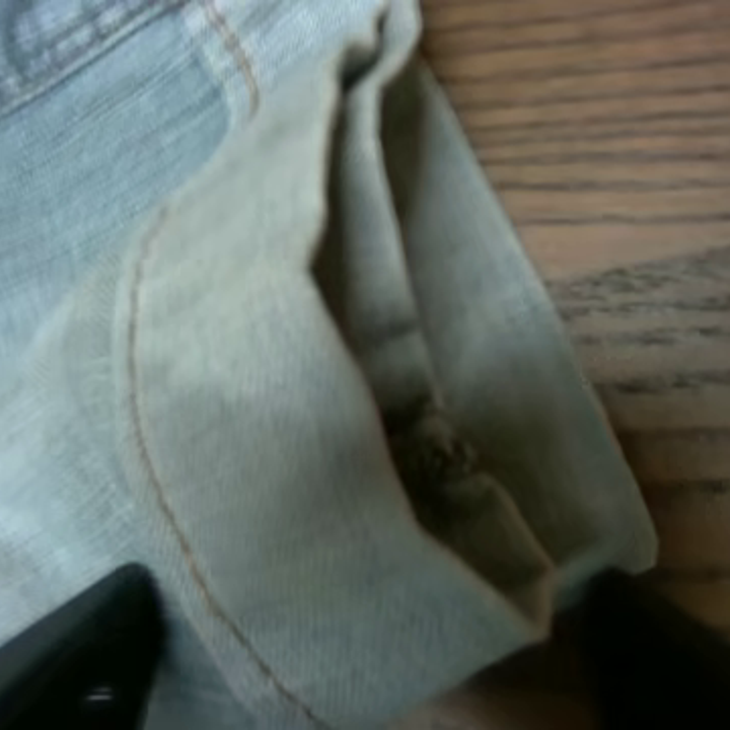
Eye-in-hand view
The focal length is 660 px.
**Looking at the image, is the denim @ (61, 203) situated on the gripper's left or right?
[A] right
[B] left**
B

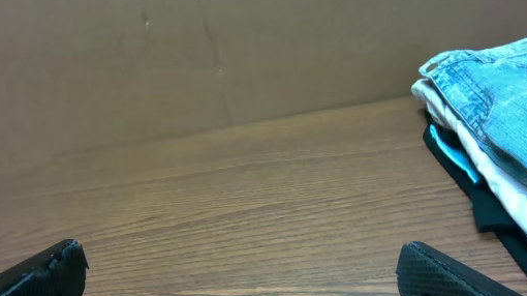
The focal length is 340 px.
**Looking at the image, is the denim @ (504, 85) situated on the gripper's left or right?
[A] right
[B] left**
A

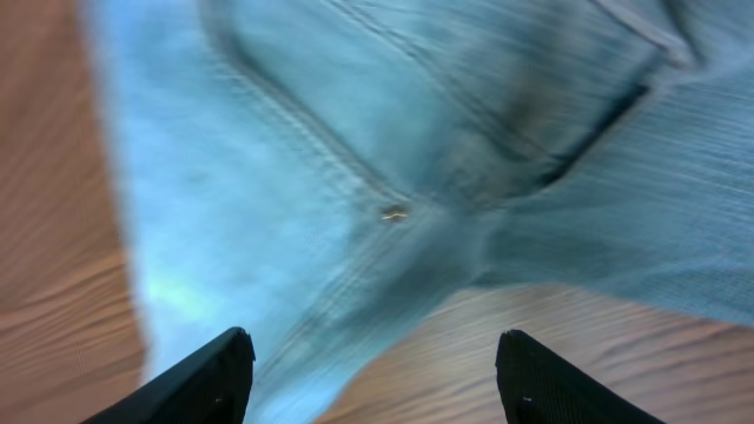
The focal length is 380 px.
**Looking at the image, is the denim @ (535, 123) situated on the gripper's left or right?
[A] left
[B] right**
B

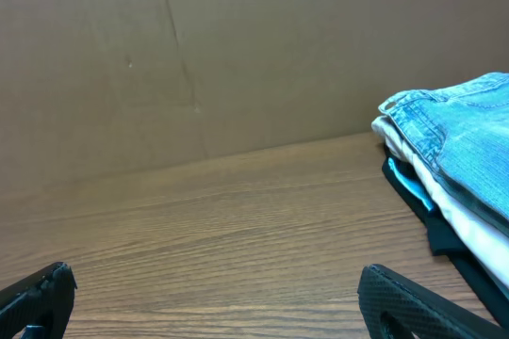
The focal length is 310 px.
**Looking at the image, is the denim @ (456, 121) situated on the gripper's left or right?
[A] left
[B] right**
B

